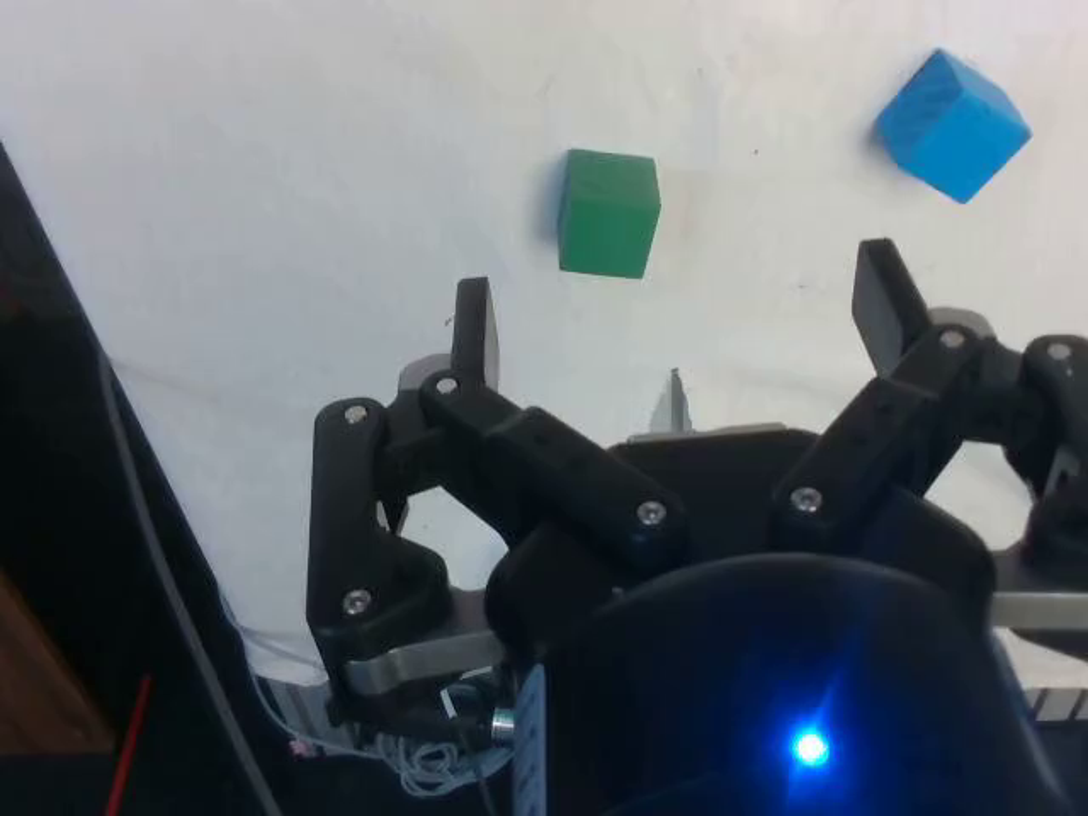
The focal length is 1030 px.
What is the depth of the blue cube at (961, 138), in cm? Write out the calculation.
Real size ≈ 7.0 cm
Edge pixels: (901, 85), (998, 171)
Apparent size = √((998 − 901)² + (171 − 85)²) = 130 px
Distance = focal length × real size / apparent size = 1030 × 7.0 / 130 = 55.5 cm
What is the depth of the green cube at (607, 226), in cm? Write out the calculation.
Real size ≈ 6.7 cm
Edge pixels: (602, 274), (616, 154)
Apparent size = √((616 − 602)² + (274 − 154)²) = 121 px
Distance = focal length × real size / apparent size = 1030 × 6.7 / 121 = 57.0 cm
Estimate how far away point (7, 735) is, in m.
1.105
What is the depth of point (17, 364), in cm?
133.6
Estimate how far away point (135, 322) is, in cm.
67.4
